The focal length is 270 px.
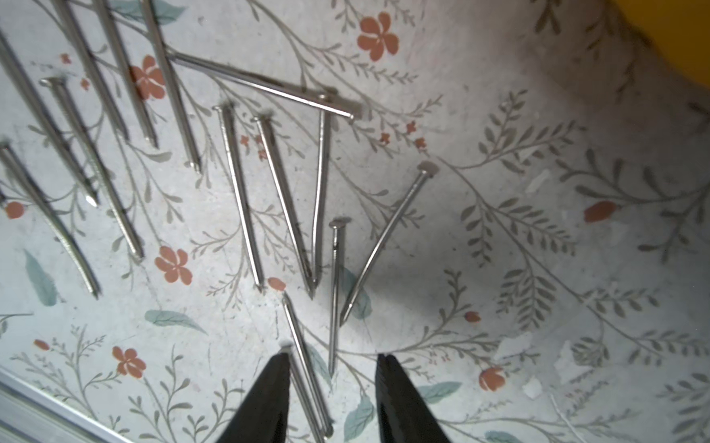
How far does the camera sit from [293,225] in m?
0.111

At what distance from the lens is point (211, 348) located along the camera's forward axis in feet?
0.434

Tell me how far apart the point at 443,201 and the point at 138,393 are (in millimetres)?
182

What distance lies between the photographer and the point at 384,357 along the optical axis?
0.298ft

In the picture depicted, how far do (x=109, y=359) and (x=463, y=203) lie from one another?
0.623ft

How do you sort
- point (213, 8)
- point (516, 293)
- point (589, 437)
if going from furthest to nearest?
1. point (589, 437)
2. point (516, 293)
3. point (213, 8)

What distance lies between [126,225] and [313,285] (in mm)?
86

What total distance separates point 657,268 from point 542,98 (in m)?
0.081

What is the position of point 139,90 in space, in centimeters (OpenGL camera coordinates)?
(-8.5, 4.8, -10.0)

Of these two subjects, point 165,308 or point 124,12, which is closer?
point 124,12

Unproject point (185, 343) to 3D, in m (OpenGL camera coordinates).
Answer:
(-0.085, -0.057, -0.132)

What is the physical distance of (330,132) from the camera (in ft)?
0.340

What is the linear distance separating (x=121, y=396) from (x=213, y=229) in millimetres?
112

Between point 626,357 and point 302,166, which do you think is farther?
point 626,357

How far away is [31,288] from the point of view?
0.125 metres

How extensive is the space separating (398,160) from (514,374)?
10.8 centimetres

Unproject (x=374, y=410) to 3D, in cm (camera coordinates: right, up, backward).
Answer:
(0.9, -8.9, -14.0)

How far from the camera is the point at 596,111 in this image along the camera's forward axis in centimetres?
10.1

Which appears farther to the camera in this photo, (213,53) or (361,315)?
(361,315)

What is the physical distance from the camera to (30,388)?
14.3cm

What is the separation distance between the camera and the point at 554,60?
97mm

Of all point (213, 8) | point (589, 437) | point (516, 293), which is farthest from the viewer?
point (589, 437)

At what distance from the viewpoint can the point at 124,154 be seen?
0.107m
